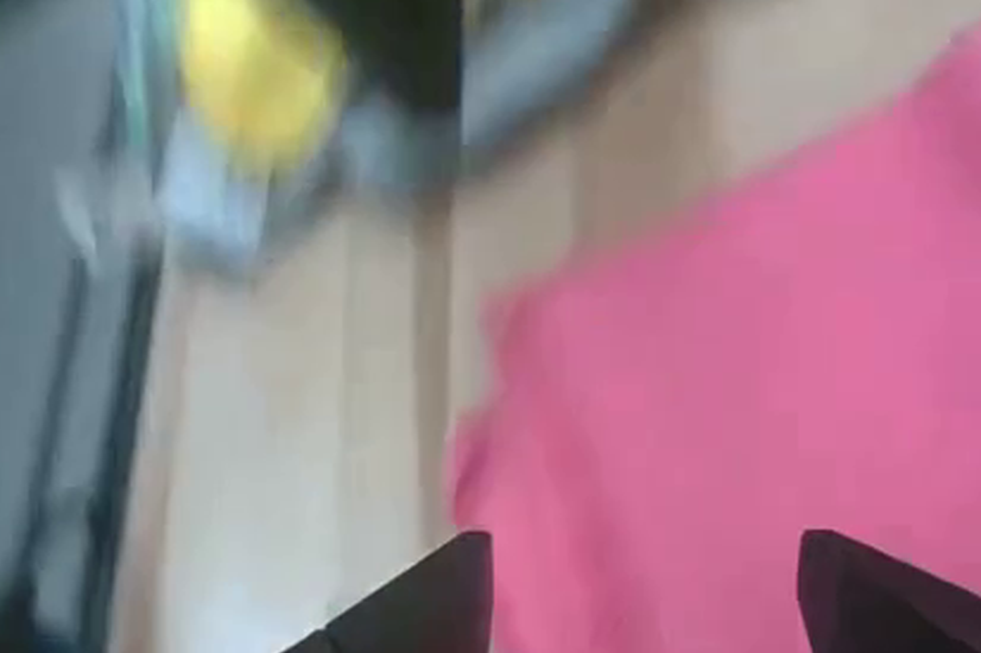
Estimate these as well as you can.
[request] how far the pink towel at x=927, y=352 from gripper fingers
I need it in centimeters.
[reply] 11 centimeters
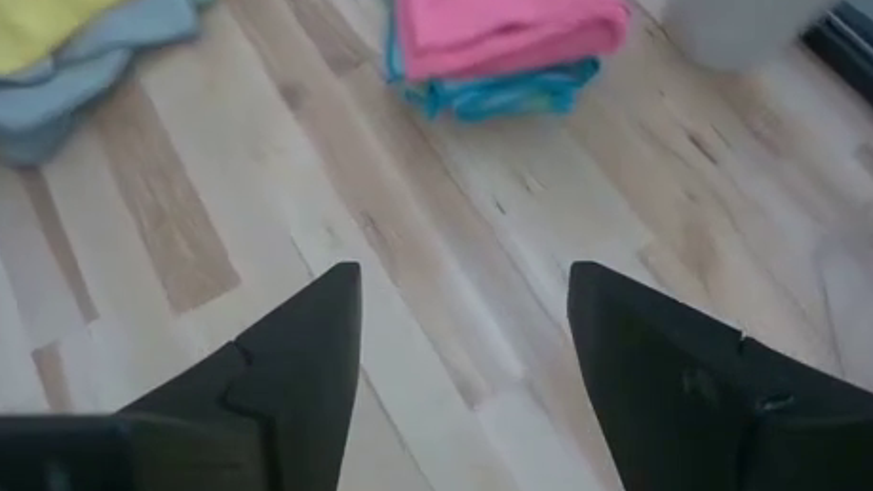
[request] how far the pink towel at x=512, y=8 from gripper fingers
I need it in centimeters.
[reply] 34 centimeters
